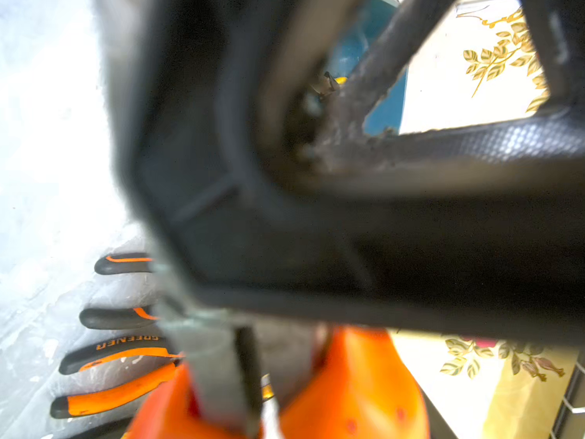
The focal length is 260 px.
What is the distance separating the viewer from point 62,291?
0.206 metres

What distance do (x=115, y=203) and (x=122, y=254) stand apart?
0.040 meters

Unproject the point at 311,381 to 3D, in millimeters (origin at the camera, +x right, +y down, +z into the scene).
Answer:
(5, 35, 61)

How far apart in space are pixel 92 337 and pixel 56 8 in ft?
0.698

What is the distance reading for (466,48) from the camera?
471 mm

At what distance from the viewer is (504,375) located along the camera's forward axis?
0.437 metres

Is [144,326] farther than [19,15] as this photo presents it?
Yes

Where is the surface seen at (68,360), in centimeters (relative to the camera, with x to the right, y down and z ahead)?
(-17.1, 10.2, 22.0)

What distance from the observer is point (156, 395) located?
6.9 centimetres

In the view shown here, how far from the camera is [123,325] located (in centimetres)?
23.8

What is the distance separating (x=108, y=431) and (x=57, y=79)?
0.857 feet

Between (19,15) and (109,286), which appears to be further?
(109,286)

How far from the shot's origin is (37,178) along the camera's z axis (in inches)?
7.14

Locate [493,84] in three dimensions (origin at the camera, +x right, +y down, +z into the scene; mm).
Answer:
(379, -236, 459)

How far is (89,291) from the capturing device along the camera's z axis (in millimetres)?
218

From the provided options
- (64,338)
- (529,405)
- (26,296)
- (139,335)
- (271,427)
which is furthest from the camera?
(529,405)

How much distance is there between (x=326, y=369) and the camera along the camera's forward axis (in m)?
0.060

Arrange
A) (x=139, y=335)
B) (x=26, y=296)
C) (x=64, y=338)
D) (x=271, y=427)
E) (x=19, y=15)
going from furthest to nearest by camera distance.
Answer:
(x=139, y=335)
(x=64, y=338)
(x=26, y=296)
(x=19, y=15)
(x=271, y=427)

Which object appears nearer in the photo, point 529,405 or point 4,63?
point 4,63

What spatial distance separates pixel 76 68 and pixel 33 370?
198 millimetres

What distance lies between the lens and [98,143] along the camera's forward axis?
0.646 ft

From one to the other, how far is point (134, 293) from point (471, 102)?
0.598m

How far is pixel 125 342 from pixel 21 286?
80 mm
